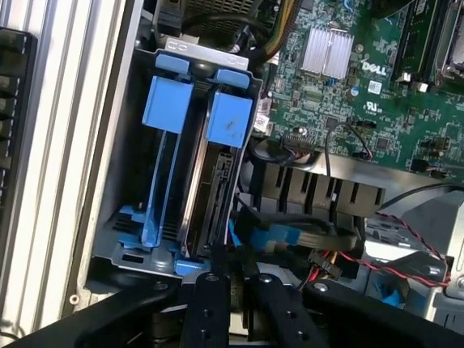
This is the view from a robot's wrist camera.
**What's the minimum gripper opening that fits around the small silver heatsink near (329, 46) (centimeters)? Digits only.**
4

